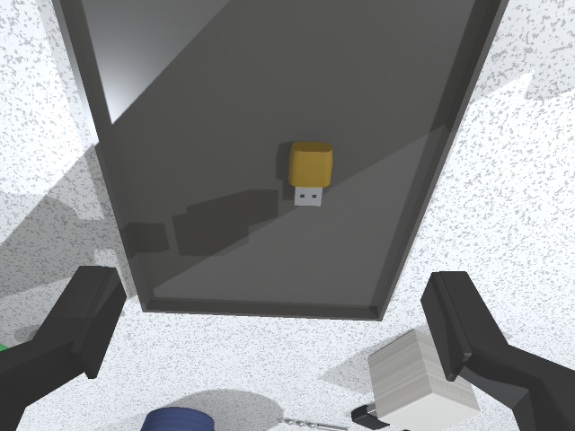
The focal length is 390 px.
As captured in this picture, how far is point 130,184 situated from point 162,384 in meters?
0.20

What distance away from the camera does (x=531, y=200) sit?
0.19m

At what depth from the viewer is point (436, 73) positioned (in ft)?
0.47

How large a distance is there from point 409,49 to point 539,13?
0.147 ft

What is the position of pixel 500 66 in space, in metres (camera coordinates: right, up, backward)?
(0.080, 0.056, -0.145)

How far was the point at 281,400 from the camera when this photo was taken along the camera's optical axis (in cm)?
32.8

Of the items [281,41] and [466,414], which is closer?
[281,41]

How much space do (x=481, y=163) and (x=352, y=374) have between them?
0.20m

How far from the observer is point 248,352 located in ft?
0.91

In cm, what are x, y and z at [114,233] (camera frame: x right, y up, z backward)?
(-8.9, -1.0, -20.1)

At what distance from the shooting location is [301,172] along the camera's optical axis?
0.16 m

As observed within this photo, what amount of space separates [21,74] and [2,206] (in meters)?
0.07

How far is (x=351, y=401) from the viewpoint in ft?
1.08

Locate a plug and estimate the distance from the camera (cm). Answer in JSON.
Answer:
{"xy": [310, 171], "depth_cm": 16.1}

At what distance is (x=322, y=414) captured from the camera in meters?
0.35

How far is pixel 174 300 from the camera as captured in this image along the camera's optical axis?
0.23 metres

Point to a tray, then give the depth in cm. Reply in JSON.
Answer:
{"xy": [234, 126], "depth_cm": 15.7}

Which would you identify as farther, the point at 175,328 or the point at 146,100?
the point at 175,328

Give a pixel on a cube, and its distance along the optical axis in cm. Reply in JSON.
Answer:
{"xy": [418, 386], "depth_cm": 23.4}

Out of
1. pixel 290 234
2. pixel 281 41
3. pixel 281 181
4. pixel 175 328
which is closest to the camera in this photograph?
pixel 281 41
